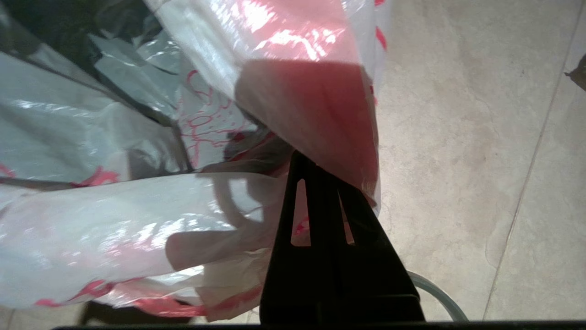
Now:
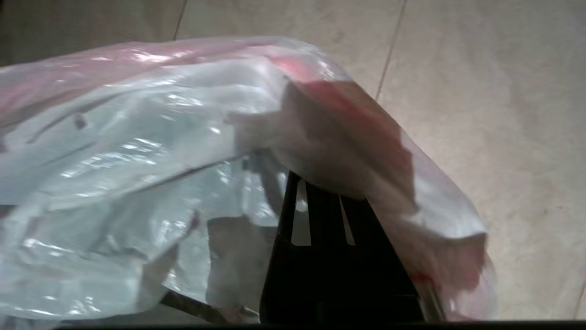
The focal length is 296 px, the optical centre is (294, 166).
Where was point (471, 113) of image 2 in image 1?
[424, 65]
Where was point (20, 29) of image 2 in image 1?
out of view
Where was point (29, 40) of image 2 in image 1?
out of view
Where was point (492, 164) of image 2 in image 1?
[441, 113]
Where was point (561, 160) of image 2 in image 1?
[498, 111]
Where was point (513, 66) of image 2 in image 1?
[462, 23]
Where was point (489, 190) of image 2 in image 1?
[437, 137]
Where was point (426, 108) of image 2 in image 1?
[384, 58]
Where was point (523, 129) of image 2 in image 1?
[469, 81]
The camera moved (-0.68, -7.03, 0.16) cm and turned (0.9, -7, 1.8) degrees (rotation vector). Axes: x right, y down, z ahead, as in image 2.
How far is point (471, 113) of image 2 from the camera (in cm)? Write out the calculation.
Match in image 1: (424, 65)
Lens distortion: small
Corrected for the turn = (424, 65) rotated by (-0.9, 7, -1.8) degrees = (465, 59)
Disparity in y = 59 - 113 = -54 px
Pixels from centre = 59 - 166 = -107 px
Depth = (focal length * move down - pixels from centre * move ahead) / disparity = (296 * (-7.03) - (-107) * 0.16) / (-54) = (-2080.88 - (-17.12)) / (-54) = -2063.76 / (-54) = 38.2 cm
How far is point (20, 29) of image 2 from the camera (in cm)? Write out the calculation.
Match in image 1: out of view, so can't triangulate
Depth by eye ~ 47.0 cm
